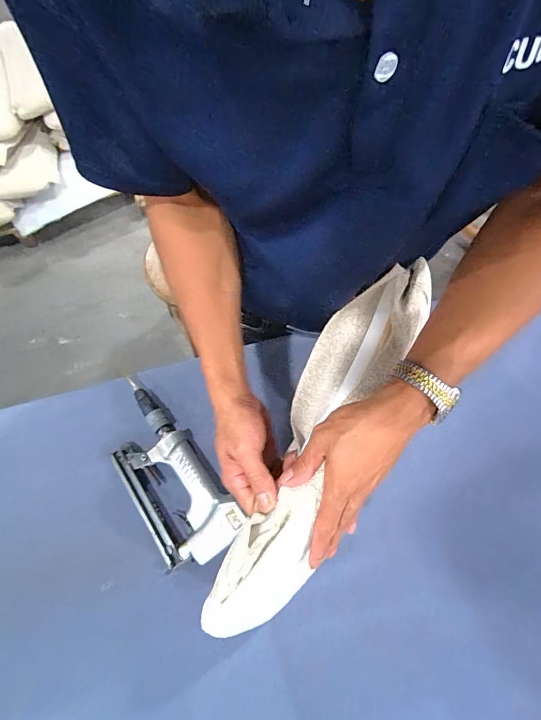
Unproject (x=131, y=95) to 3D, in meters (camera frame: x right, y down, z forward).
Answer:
(-0.101, -0.192, 0.270)

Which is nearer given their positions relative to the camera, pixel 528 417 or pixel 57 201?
pixel 528 417

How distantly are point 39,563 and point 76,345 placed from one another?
104.3 centimetres

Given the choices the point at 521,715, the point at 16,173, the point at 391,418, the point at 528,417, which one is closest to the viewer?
the point at 391,418

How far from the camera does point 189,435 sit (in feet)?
1.756

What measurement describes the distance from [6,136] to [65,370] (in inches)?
35.44

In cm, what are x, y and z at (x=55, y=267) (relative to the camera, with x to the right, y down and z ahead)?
(-86.1, -37.2, 149.1)

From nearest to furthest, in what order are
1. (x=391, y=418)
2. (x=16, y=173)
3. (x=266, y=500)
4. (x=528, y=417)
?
(x=391, y=418) → (x=266, y=500) → (x=528, y=417) → (x=16, y=173)

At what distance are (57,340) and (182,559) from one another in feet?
4.026

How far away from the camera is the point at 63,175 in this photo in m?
1.470

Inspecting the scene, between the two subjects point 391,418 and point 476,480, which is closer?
point 391,418

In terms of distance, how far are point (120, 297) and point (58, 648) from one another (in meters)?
1.224

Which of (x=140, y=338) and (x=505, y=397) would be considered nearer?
(x=505, y=397)

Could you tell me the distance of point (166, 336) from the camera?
1413 millimetres

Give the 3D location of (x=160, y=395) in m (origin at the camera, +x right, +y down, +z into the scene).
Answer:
(-0.169, 0.054, 0.572)

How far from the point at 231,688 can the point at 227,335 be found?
16.85 inches

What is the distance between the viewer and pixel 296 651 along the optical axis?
0.463 meters

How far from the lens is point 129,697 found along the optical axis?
0.454m

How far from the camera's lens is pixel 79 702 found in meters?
0.458

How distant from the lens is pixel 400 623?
1.562 ft

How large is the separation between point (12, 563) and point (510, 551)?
2.231 feet

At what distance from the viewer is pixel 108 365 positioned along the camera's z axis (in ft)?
4.657

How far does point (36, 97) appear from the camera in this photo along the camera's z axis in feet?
4.714
